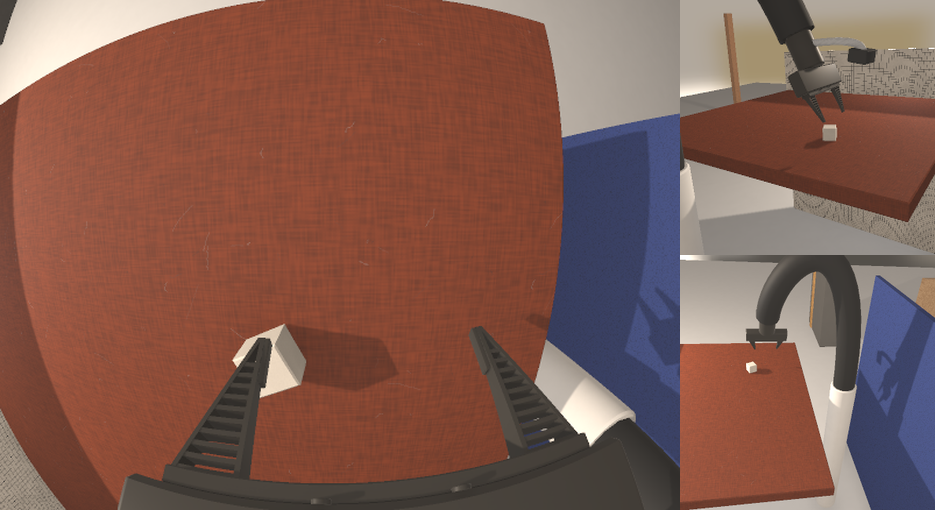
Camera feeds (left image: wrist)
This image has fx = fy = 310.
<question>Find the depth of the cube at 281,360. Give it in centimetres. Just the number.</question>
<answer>15.5</answer>
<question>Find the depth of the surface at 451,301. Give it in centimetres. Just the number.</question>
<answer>17.6</answer>
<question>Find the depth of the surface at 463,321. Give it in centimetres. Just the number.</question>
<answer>17.8</answer>
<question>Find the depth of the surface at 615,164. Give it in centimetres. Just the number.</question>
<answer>35.8</answer>
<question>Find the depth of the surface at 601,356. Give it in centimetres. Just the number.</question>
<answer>39.4</answer>
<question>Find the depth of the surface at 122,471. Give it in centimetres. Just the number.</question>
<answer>22.6</answer>
